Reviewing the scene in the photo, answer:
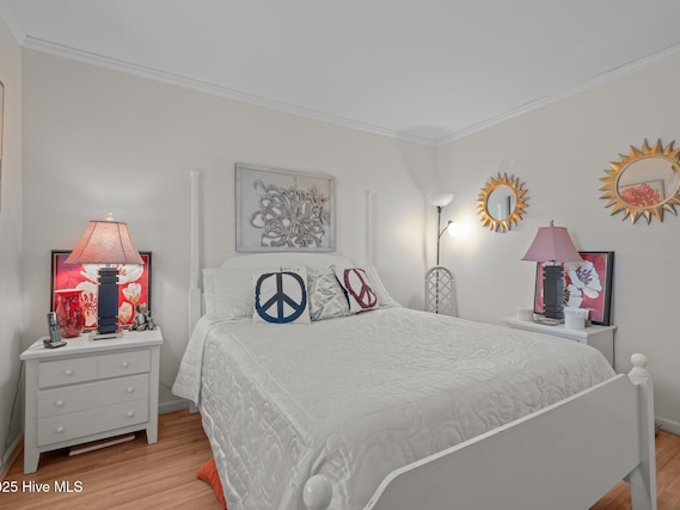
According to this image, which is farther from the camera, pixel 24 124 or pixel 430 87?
pixel 430 87

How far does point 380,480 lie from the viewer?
89 cm

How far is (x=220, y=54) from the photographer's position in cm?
234

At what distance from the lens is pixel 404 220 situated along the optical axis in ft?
12.4

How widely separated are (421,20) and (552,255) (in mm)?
1758

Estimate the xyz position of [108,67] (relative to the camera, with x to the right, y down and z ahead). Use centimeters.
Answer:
(-156, -127, 246)

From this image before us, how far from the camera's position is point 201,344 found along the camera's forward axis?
218 centimetres

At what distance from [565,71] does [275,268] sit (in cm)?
256

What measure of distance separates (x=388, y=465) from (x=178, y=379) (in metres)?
1.80

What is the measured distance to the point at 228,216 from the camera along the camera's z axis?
2842mm

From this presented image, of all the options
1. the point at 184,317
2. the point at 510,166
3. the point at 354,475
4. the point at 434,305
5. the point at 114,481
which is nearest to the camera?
the point at 354,475

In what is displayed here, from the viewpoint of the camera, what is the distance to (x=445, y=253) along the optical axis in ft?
12.7

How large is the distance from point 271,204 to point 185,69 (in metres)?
1.12

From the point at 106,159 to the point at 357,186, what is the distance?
2.02 m

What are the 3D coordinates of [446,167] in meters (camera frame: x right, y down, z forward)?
(1.18, -0.96, 3.85)

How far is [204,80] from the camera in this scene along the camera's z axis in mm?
2700

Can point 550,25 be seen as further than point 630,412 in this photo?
Yes

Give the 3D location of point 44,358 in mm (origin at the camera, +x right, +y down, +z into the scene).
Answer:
(-1511, 535, 1886)

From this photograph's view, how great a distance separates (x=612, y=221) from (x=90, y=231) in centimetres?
342

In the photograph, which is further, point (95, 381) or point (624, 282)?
point (624, 282)

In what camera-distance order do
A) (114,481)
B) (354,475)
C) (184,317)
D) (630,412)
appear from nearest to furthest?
(354,475)
(630,412)
(114,481)
(184,317)

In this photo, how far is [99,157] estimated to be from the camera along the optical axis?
2.43 m

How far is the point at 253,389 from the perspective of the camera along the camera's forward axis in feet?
4.36
